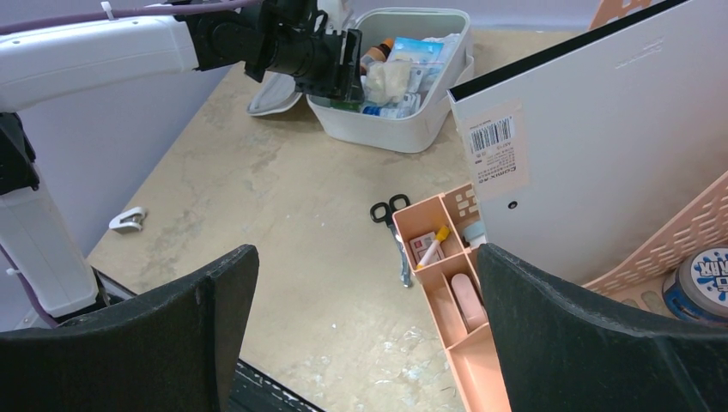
My fingers vs the scissors: how far apart, left to right, in centimeters? Count left as positive.
-2.1
From fingertips to the yellow-capped marker, what's the distance, in centimeters?
35.9
Does the TCP fall short of the scissors after 10 centimeters along its heading?
Yes
